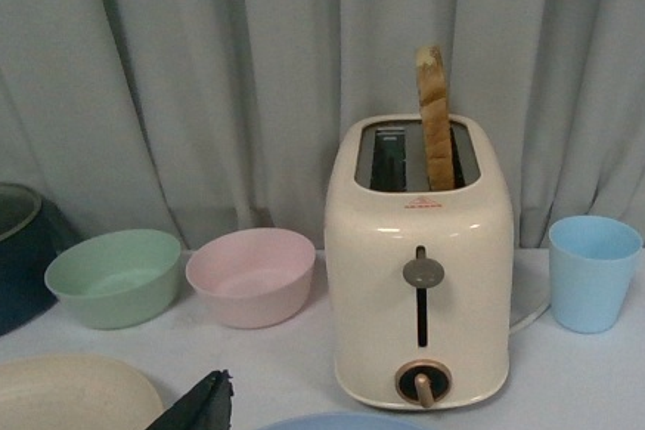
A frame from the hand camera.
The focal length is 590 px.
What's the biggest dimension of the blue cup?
roughly 100 millimeters
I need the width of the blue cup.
roughly 66 millimeters
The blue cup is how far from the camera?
roughly 464 millimeters
